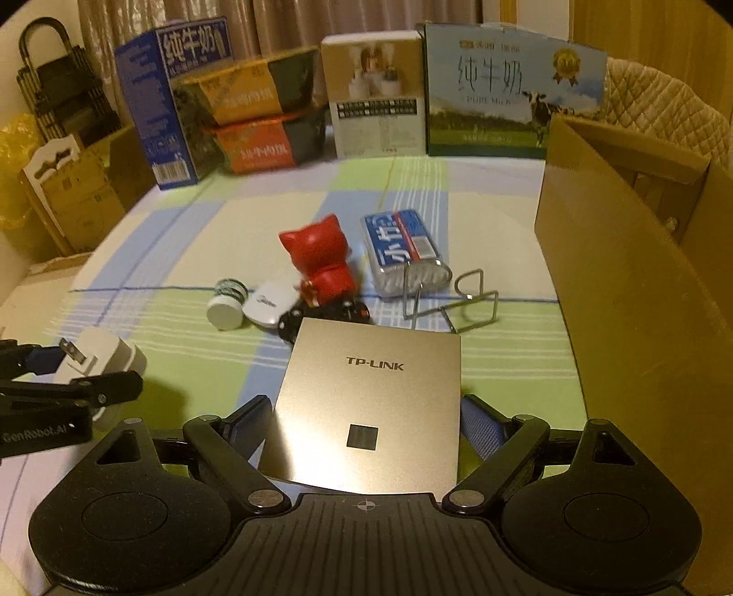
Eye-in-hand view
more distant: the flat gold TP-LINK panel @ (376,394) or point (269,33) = Point (269,33)
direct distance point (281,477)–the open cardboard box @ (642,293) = 0.176 m
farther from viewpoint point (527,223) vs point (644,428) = Point (527,223)
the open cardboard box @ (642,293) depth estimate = 0.123 m
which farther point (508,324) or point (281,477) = Point (508,324)
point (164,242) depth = 0.367 m
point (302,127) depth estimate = 0.405 m
